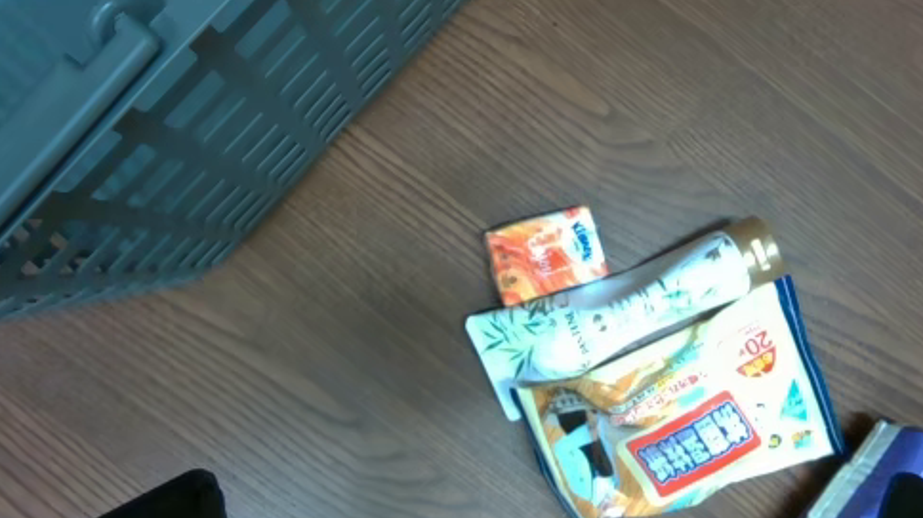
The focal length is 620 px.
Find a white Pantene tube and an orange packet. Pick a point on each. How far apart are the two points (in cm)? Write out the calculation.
White Pantene tube: at (546, 338), depth ≈ 41.1 cm
Orange packet: at (546, 250), depth ≈ 41.6 cm
Offset in the image plane ≈ 5.8 cm
Depth offset = 41.6 - 41.1 = 0.5 cm
Distance = sqrt(offset in the image plane^2 + depth offset^2) = sqrt(5.8^2 + 0.5^2) = 5.8 cm
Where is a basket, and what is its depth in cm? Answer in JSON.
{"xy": [123, 151], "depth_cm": 21.4}
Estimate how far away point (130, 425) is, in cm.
41.7
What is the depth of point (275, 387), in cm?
42.6
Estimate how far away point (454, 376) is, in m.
0.437
